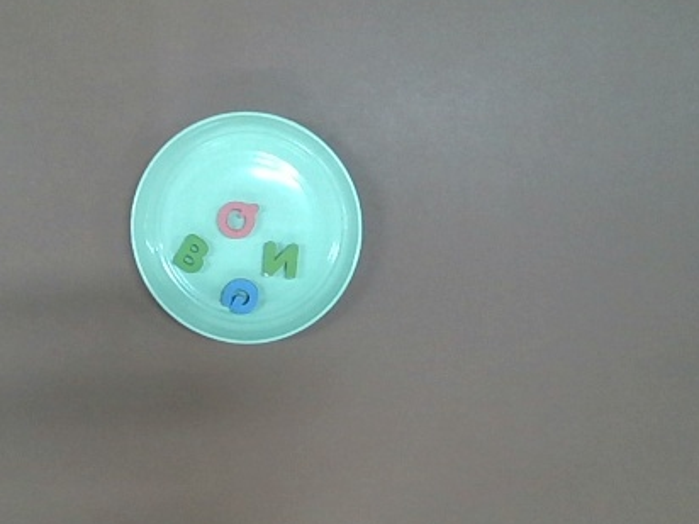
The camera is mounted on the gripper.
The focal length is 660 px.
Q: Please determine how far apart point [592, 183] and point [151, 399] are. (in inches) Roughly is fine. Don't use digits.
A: Seventeen inches
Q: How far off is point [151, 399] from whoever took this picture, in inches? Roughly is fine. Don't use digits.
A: Twenty-three inches
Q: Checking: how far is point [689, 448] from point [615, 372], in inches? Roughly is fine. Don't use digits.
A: Four inches
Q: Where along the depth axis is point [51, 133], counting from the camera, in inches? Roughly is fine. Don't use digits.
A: Twenty-two inches
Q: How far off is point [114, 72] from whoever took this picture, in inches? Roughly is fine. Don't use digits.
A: Twenty-two inches
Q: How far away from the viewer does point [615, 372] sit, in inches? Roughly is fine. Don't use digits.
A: Twenty-five inches
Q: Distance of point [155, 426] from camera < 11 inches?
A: No
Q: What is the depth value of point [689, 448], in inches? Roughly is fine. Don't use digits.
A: Twenty-five inches
